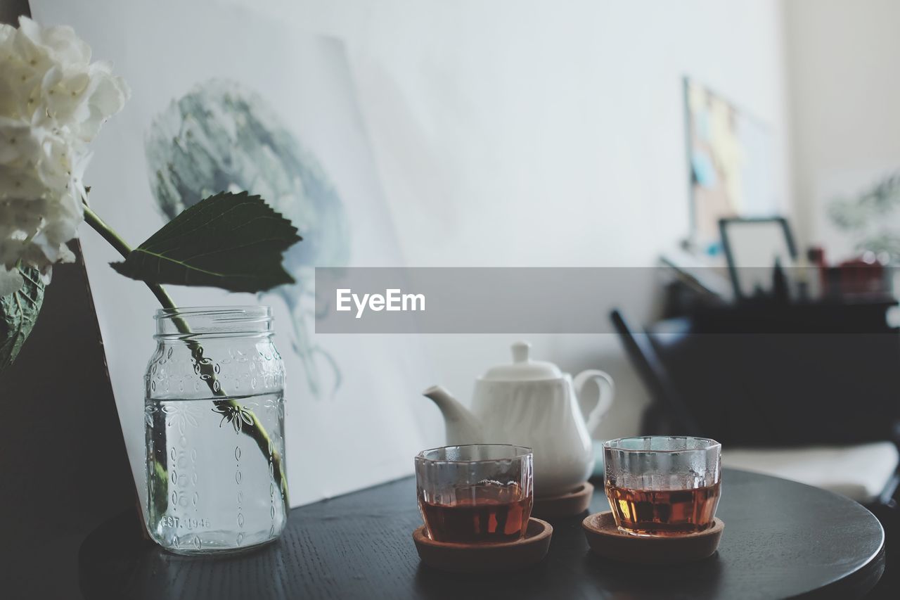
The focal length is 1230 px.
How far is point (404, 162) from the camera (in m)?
1.417
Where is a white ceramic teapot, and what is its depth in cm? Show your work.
Location: (532, 417)
Edge pixels: (426, 390), (590, 435)
Apparent size = sqrt((590 - 426)^2 + (435 - 390)^2) = 170 px
Actual size: about 14.0 cm
Depth = focal length * actual size / apparent size = 1230 * 14.0 / 170 = 101.3 cm
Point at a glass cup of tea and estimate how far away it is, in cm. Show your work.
Location: (662, 484)
Edge pixels: (606, 482), (721, 484)
Apparent size = sqrt((721 - 606)^2 + (484 - 482)^2) = 115 px
Actual size: about 8.1 cm
Depth = focal length * actual size / apparent size = 1230 * 8.1 / 115 = 86.6 cm
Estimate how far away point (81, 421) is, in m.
1.025
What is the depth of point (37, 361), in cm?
99.6
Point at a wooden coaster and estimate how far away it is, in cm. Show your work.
Location: (648, 545)
Edge pixels: (585, 534), (716, 547)
Apparent size = sqrt((716 - 585)^2 + (547 - 534)^2) = 132 px
Actual size: about 9.1 cm
Depth = focal length * actual size / apparent size = 1230 * 9.1 / 132 = 84.8 cm
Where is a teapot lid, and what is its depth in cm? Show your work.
Location: (523, 368)
Edge pixels: (481, 375), (558, 366)
Apparent size = sqrt((558 - 481)^2 + (375 - 366)^2) = 78 px
Actual size: about 6.5 cm
Depth = focal length * actual size / apparent size = 1230 * 6.5 / 78 = 102.5 cm
